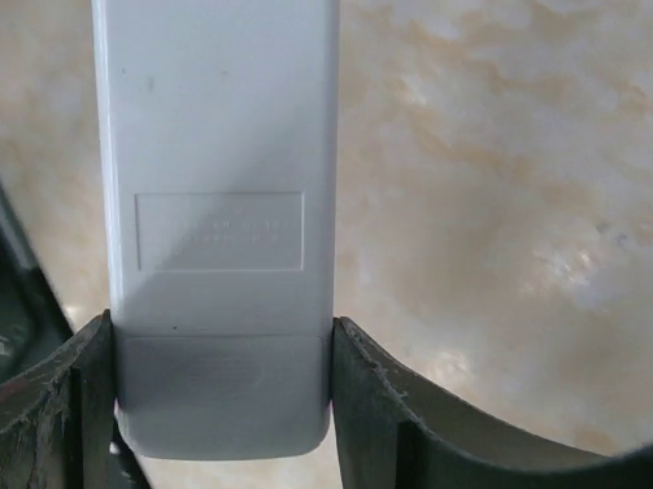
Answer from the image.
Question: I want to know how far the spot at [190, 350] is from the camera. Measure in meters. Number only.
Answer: 0.127

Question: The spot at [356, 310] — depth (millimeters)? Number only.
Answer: 257

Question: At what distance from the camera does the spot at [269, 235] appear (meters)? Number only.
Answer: 0.125

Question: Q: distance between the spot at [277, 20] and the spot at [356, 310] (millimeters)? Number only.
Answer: 162

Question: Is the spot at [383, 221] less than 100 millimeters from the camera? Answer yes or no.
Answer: No

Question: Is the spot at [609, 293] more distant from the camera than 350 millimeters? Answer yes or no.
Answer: No

